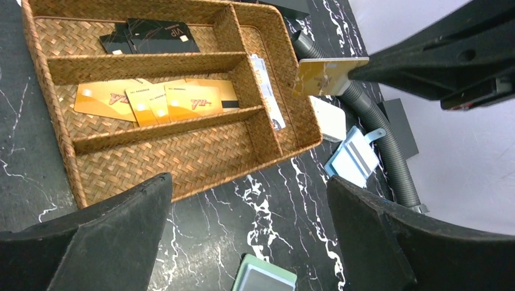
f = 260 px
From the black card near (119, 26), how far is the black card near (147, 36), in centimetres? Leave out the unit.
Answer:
3.7
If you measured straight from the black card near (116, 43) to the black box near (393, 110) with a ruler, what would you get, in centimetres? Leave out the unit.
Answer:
64.7
